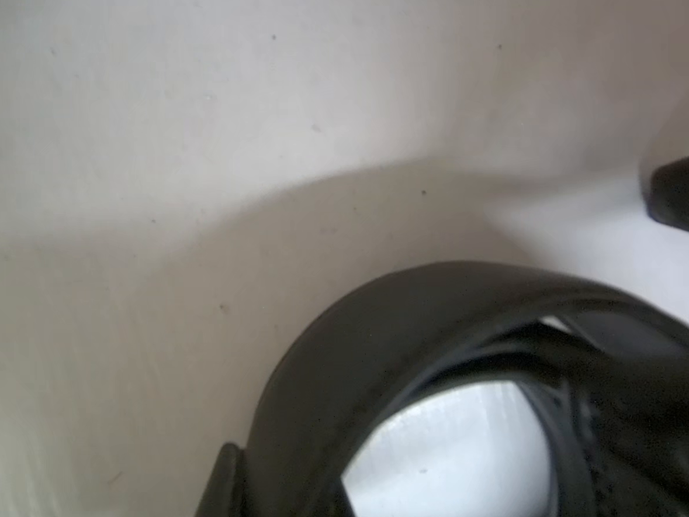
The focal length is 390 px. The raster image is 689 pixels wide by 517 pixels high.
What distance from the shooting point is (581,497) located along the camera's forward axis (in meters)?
0.131

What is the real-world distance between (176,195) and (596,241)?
0.368 feet

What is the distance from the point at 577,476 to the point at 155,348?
12.4 centimetres

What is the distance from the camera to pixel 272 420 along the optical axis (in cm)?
8.8

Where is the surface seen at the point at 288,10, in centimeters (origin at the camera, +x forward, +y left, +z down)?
(8.6, 1.3, -5.2)

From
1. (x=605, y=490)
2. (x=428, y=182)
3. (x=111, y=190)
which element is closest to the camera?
(x=111, y=190)

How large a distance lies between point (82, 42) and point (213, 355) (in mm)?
73

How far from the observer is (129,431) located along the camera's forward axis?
0.091m

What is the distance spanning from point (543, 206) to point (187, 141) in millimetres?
93

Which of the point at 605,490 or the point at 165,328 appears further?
the point at 605,490

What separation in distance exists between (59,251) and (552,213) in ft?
0.406

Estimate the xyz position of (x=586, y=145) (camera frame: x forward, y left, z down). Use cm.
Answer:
(11.5, -6.2, -2.8)

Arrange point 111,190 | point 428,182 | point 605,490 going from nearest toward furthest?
point 111,190 < point 428,182 < point 605,490

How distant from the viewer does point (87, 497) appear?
9.0cm

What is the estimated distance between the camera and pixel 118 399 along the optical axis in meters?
0.089

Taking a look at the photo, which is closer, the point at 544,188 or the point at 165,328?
the point at 165,328

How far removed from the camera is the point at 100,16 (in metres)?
0.074

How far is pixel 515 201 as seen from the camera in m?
0.111

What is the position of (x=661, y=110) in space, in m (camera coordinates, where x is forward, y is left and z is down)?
(0.121, -0.084, -0.038)

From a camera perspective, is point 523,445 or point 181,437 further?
point 523,445

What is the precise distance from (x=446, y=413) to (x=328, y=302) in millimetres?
48

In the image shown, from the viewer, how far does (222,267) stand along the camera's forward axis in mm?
91

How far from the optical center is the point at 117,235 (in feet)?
0.268
